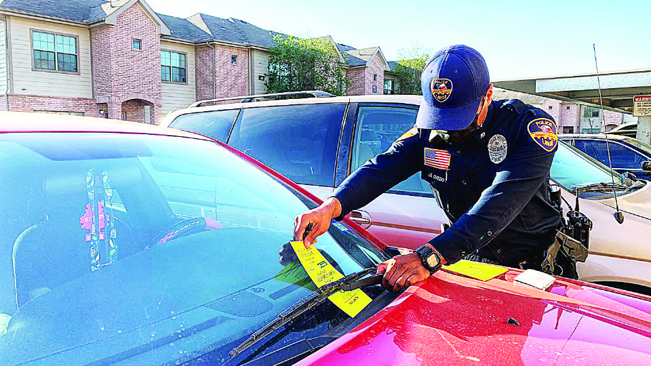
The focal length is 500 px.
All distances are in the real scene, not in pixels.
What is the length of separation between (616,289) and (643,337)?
506mm

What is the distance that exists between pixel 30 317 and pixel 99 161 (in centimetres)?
61

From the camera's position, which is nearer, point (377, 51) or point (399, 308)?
point (399, 308)

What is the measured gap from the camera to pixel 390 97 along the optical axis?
3.31m

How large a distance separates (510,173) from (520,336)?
0.79 meters

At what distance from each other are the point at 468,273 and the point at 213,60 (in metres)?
22.5

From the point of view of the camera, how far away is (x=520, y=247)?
2.28m

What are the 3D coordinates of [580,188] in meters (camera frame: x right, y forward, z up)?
(1.54, 2.99, -0.03)

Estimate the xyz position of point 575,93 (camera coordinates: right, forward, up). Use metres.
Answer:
(4.09, 8.13, 1.46)

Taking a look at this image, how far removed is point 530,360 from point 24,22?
68.0 feet

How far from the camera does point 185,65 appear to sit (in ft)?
74.2

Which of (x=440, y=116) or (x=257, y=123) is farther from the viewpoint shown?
(x=257, y=123)

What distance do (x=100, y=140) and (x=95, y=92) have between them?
1965cm

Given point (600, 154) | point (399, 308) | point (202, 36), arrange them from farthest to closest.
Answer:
point (202, 36) → point (600, 154) → point (399, 308)

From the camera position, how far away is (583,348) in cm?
124

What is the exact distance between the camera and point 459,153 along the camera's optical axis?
7.25 ft

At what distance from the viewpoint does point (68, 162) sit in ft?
4.95

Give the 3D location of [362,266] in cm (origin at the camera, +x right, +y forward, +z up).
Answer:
(13, 176, -30)

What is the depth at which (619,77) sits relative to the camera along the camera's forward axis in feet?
22.7

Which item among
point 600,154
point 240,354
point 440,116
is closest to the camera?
point 240,354

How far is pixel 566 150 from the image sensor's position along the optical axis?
3656 mm

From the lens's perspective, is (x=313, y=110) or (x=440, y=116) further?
(x=313, y=110)

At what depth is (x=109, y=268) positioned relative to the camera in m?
1.36
